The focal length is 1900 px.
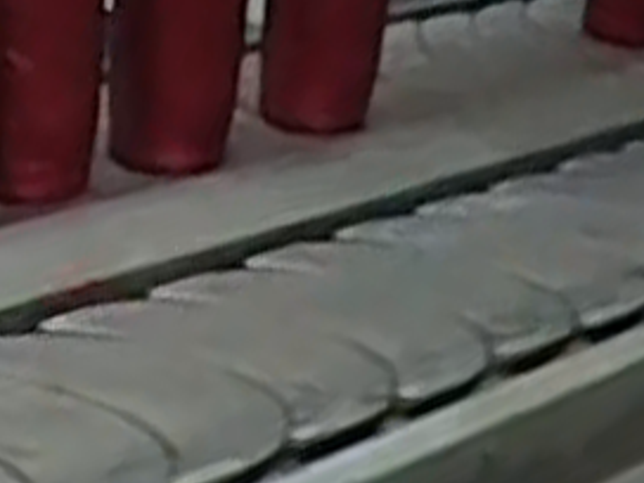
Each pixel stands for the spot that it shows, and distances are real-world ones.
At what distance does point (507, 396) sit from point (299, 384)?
3.89 inches

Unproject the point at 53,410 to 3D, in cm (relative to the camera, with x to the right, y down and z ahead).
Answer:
(-12.2, 7.7, 85.6)

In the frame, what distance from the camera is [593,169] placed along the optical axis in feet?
4.338

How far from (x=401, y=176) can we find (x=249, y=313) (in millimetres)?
299

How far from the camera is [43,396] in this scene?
34.21 inches

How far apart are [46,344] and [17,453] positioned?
0.361 ft

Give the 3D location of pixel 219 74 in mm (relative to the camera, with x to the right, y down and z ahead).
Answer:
(-71, -114, 1306)

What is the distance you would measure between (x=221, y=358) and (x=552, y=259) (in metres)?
0.271

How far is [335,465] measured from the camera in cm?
82.9

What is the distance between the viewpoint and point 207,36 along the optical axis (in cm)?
127.9

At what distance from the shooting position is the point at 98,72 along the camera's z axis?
1213 millimetres

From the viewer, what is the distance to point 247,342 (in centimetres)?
96.1

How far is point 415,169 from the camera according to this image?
1.263m

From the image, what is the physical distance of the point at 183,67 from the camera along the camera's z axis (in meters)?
1.267

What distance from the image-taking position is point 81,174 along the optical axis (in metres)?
1.218

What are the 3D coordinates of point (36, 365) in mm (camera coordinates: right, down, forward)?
(-136, 59, 896)
